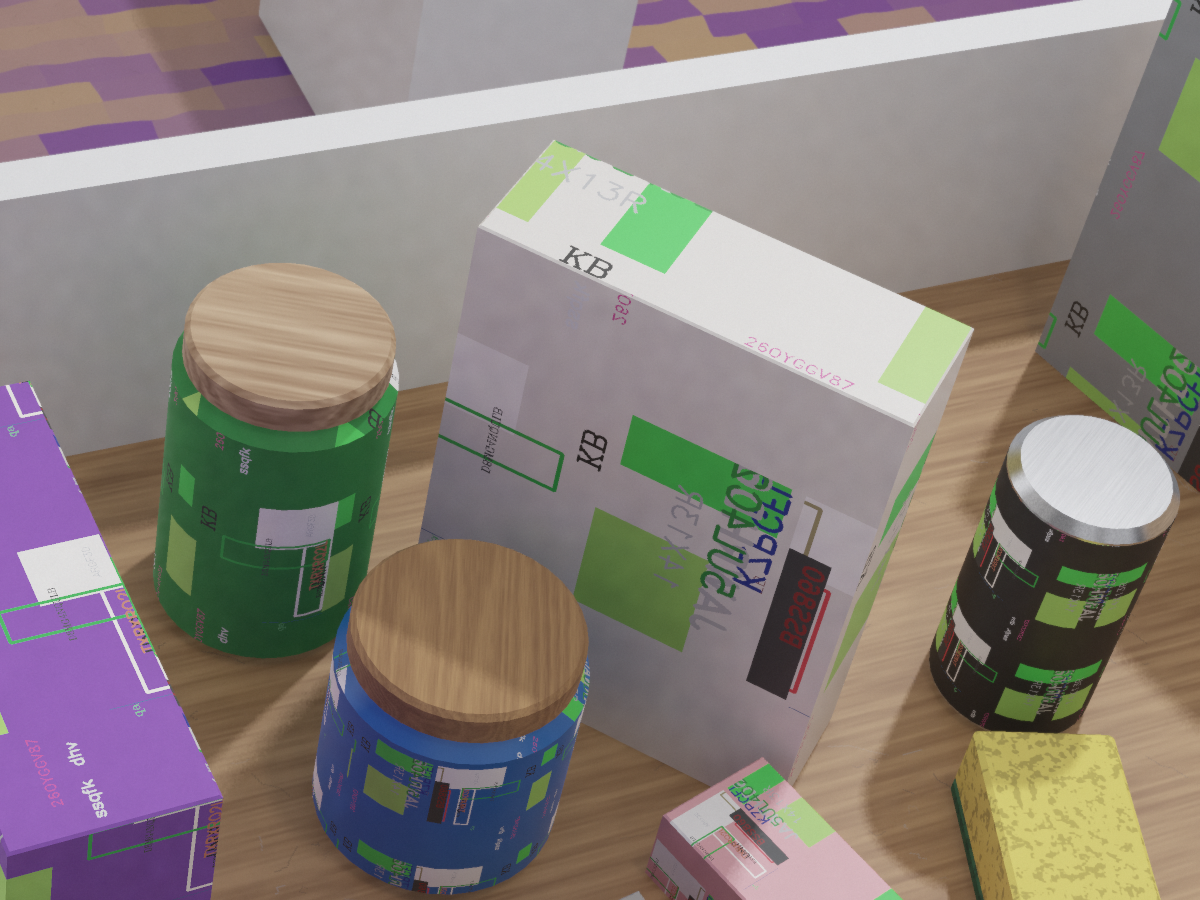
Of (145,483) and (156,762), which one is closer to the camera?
(156,762)

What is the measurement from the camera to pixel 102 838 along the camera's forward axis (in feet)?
2.378

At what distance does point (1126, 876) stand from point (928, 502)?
22.1 cm

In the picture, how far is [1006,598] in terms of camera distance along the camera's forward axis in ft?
3.412

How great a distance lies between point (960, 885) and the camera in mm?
1034

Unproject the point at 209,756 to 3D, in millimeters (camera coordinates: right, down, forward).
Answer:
(-143, 112, 1016)

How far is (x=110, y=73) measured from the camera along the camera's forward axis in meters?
2.408

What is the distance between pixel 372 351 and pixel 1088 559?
271 millimetres

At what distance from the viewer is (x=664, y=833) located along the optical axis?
991 mm

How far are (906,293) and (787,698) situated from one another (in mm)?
323

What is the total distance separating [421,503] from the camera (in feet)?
3.684

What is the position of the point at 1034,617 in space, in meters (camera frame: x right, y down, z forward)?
(0.162, 0.063, 1.037)

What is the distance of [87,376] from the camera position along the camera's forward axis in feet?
3.543

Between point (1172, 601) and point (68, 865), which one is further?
point (1172, 601)

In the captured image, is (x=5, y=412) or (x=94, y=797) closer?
(x=94, y=797)

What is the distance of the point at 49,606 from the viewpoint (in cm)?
77.1

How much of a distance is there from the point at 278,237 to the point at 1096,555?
33.3 cm
